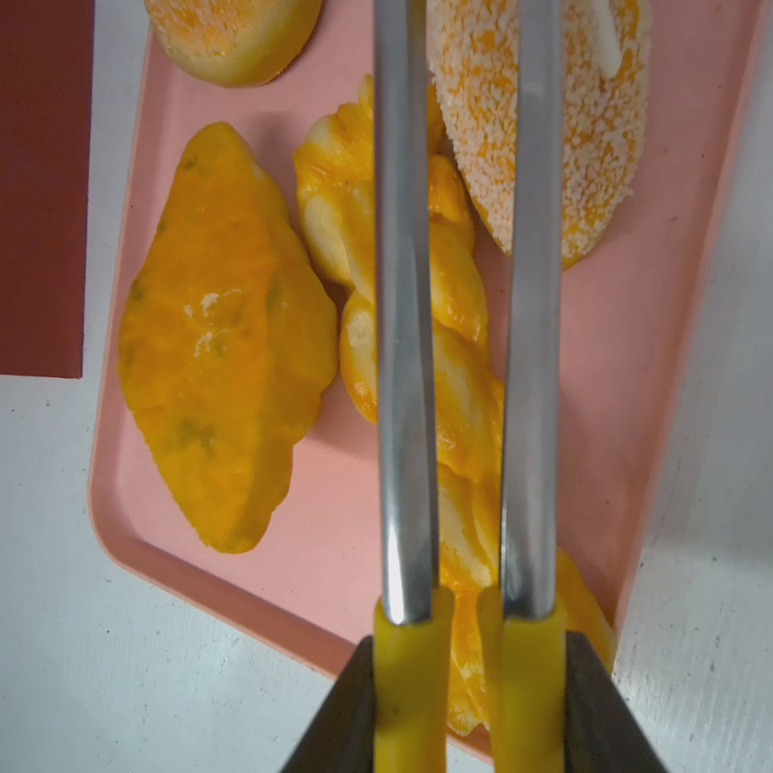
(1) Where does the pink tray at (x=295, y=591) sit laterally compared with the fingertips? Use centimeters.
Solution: 6.9 cm left to line up with the pink tray at (x=295, y=591).
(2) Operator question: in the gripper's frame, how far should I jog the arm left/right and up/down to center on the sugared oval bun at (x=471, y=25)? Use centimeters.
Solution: In the gripper frame, pointing the fingers straight at the sugared oval bun at (x=471, y=25) calls for a shift of 0.3 cm right and 11.7 cm up.
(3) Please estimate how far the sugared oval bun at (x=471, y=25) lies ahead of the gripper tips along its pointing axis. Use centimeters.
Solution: It's 6.9 cm.
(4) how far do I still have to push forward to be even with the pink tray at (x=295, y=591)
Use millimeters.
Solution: 75 mm from the fingertips.
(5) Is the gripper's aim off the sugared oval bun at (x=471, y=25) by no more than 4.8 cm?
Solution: No
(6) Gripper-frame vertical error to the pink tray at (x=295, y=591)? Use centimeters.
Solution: The up/down move of the end effector in its own frame that lines it up with the pink tray at (x=295, y=591) is 7.0 cm down.
